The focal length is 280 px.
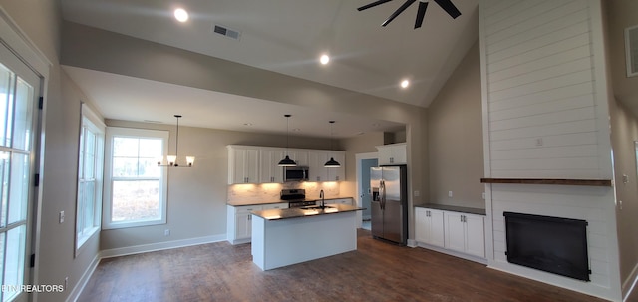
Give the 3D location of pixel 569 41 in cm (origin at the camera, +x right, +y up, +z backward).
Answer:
(328, 143, -367)

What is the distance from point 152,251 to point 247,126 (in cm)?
312

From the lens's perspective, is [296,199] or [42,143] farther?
[296,199]

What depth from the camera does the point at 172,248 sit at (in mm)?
5758

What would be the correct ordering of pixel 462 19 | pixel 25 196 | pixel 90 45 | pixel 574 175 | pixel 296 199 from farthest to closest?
pixel 296 199 → pixel 462 19 → pixel 574 175 → pixel 90 45 → pixel 25 196

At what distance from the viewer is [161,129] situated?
5855 mm

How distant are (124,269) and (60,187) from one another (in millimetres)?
2263

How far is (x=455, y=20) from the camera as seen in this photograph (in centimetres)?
452

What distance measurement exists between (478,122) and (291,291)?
175 inches

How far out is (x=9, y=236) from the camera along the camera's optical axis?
1.90m

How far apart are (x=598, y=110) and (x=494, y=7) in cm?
208

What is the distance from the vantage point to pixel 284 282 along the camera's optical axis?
13.0 feet

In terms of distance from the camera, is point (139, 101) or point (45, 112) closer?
point (45, 112)

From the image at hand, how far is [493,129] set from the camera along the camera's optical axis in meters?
4.41

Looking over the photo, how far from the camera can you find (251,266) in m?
4.63

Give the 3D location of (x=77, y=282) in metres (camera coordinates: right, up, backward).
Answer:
(-3.12, -1.70, -3.62)

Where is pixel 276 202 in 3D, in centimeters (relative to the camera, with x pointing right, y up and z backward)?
(-101, -124, -670)

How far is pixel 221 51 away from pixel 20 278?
2.91m

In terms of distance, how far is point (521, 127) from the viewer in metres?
4.09

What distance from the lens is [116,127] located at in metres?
5.38

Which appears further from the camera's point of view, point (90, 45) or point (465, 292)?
point (465, 292)

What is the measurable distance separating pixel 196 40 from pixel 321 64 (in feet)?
5.83

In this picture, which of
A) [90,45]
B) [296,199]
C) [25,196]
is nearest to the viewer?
[25,196]
